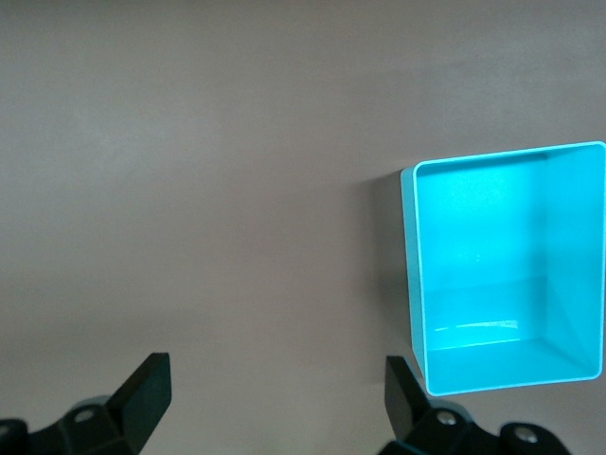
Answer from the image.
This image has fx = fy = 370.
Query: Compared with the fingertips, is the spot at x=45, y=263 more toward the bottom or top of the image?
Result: top
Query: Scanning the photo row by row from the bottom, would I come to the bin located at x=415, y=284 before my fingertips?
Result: no
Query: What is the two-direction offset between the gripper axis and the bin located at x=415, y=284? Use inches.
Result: right by 6.8 inches, down by 2.5 inches
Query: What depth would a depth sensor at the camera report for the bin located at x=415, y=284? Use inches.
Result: 20.8 inches
